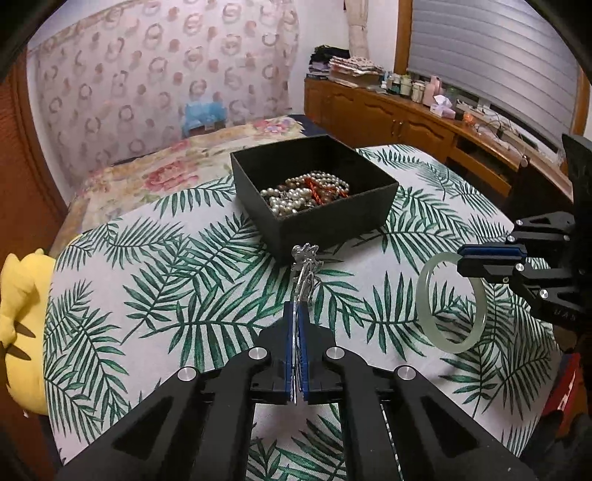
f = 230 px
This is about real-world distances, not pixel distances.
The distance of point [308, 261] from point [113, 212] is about 95 cm.
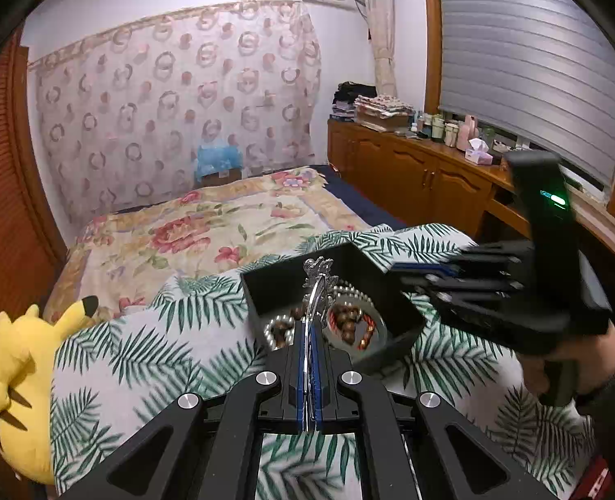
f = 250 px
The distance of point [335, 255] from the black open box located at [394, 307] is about 9 cm.
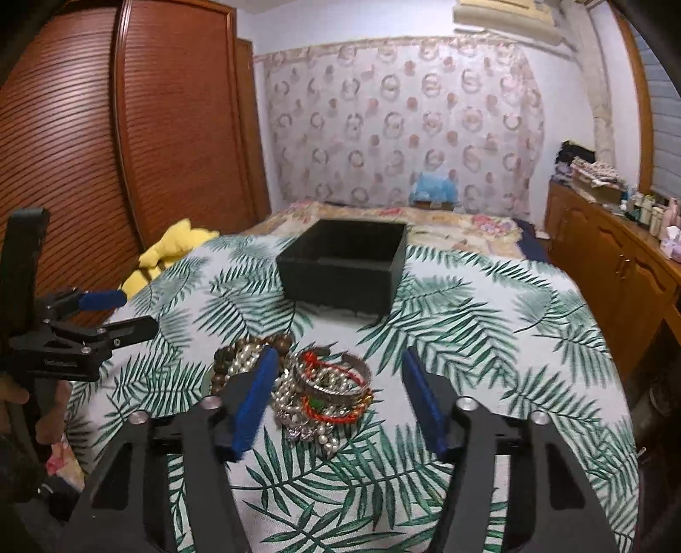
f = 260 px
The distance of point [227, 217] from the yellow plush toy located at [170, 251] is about 65 cm.
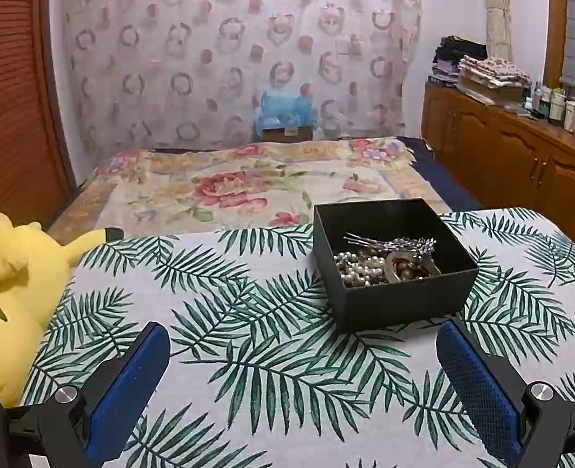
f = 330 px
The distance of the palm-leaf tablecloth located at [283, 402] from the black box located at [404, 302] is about 13 cm.
